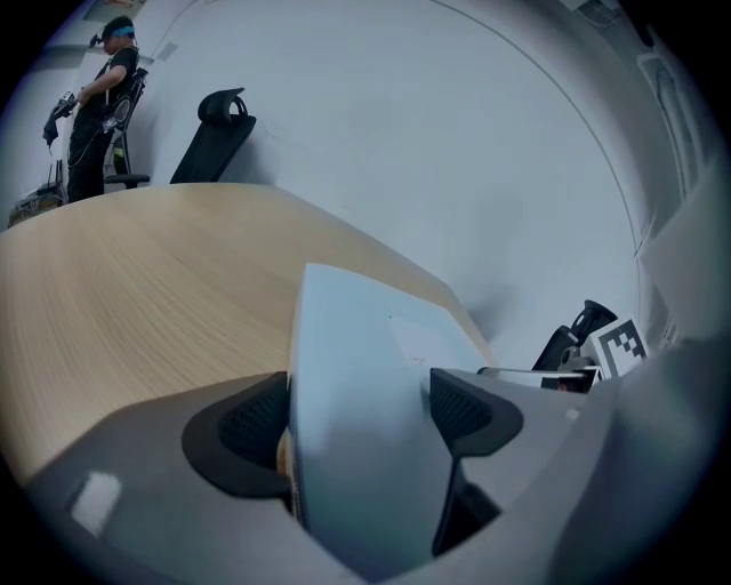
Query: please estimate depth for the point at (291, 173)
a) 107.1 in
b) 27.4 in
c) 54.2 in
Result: b) 27.4 in
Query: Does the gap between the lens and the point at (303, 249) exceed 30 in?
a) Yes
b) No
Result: b) No
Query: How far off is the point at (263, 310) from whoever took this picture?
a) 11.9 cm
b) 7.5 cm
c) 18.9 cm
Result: c) 18.9 cm
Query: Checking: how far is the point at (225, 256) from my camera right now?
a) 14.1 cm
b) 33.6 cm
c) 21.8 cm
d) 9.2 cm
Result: c) 21.8 cm
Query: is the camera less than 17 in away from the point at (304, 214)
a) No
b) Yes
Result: a) No
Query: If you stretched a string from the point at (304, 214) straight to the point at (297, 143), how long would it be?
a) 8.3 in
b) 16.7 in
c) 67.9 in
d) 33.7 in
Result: b) 16.7 in
